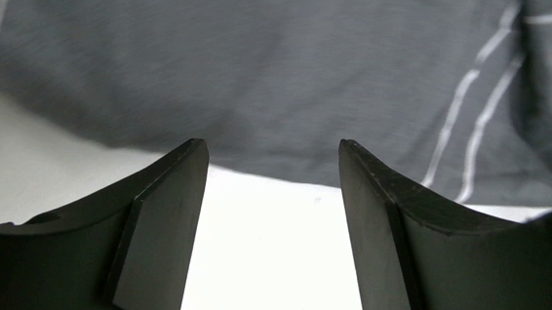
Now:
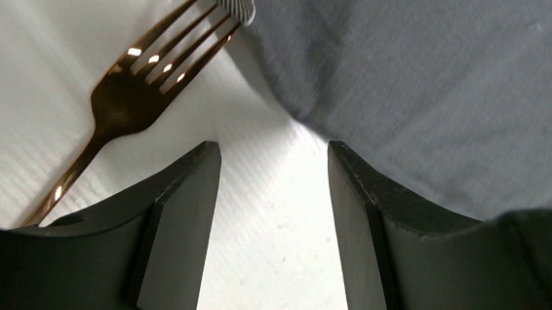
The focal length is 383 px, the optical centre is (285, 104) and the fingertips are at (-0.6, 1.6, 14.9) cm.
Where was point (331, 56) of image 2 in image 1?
[113, 78]
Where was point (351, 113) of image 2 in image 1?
[162, 122]
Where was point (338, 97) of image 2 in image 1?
[140, 113]
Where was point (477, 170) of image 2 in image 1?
[342, 122]
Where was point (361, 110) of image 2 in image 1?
[170, 116]
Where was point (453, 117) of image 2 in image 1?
[291, 84]
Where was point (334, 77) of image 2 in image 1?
[125, 96]
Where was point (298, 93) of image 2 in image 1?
[96, 122]
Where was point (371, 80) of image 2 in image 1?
[169, 85]
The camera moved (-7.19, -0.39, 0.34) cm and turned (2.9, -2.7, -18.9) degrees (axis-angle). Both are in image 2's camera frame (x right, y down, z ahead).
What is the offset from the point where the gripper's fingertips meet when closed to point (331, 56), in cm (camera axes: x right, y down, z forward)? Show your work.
Match in image 1: (113, 78)
Lens distortion: small
Corrected for the turn = (113, 78) rotated by (-2.9, 2.7, 18.9) degrees = (149, 47)
Disparity in x = 149 - 331 = -182 px
Pixels from centre = 149 - 285 = -136 px
Depth = (focal length · move right - pixels from centre · move ahead) / disparity = (383 · (-7.19) - (-136) · 0.34) / (-182) = (-2753.77 - (-46.24)) / (-182) = -2707.53 / (-182) = 14.9 cm
Right of the camera = (x - centre x) · depth / focal length = (331 - 285) · 14.9 / 383 = 1.8 cm
Down from the camera = (y - centre y) · depth / focal length = (56 - 104) · 14.9 / 383 = -1.9 cm
Offset = (right, down, depth) - fingertips = (1.8, -1.9, 14.9) - (-0.6, 1.6, 14.9) = (2.4, -3.5, 0.0) cm
Would closing now pinch that exact spot? no
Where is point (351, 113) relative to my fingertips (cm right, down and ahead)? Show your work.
Match in image 1: (162, 122)
Lens distortion: small
Corrected for the turn = (162, 122) rotated by (-2.9, 2.7, 18.9) degrees = (179, 103)
Disparity in x = 179 - 351 = -172 px
Pixels from centre = 179 - 285 = -106 px
Depth = (focal length · move right - pixels from centre · move ahead) / disparity = (383 · (-7.19) - (-106) · 0.34) / (-172) = (-2753.77 - (-36.04)) / (-172) = -2717.73 / (-172) = 15.8 cm
Right of the camera = (x - centre x) · depth / focal length = (351 - 285) · 15.8 / 383 = 2.7 cm
Down from the camera = (y - centre y) · depth / focal length = (113 - 104) · 15.8 / 383 = 0.4 cm
Offset = (right, down, depth) - fingertips = (2.7, 0.4, 15.8) - (-0.6, 1.6, 14.9) = (3.3, -1.2, 0.9) cm
Would closing now pinch that exact spot? no
